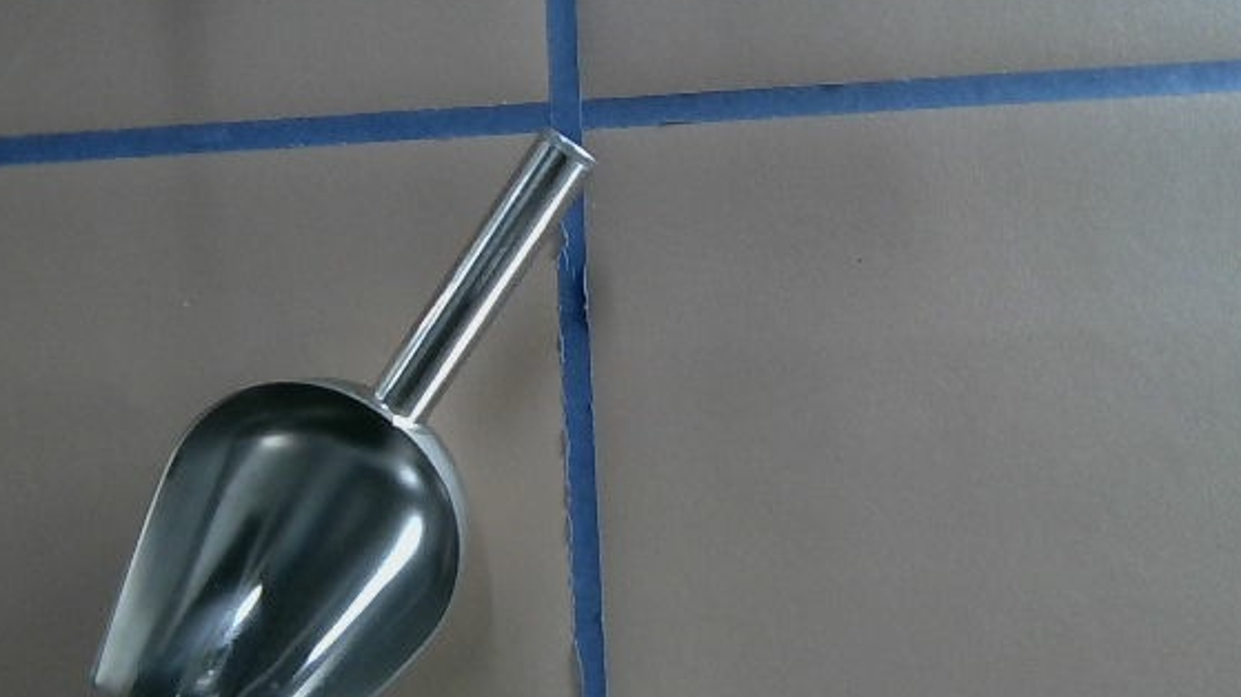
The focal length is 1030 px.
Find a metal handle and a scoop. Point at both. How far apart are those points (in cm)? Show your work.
Metal handle: at (547, 180), depth: about 29.0 cm
Scoop: at (291, 578), depth: about 31.9 cm
Gap across the image: about 14.2 cm
Depth gap = 31.9 - 29.0 = 2.9 cm
Total distance = sqrt(gap across the image^2 + depth gap^2) = sqrt(14.2^2 + 2.9^2) = 14.5 cm
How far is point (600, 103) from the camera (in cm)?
34.6
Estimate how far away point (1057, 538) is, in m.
0.342
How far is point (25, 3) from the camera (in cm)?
35.4
